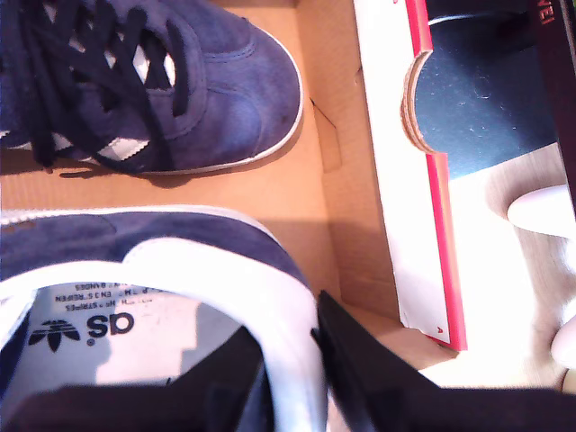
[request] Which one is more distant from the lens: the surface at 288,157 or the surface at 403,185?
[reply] Of the surface at 288,157 and the surface at 403,185, the one with the larger depth is the surface at 288,157.
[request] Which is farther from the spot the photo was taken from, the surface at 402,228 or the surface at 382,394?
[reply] Depth comparison of the surface at 402,228 and the surface at 382,394: the farther is the surface at 402,228.
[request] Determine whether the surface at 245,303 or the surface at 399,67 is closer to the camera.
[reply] Out of the surface at 245,303 and the surface at 399,67, closest to the camera is the surface at 245,303.
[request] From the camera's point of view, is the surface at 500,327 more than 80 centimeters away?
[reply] No
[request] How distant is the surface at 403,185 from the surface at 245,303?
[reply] From the surface at 245,303 to the surface at 403,185 it is 11.6 centimeters.
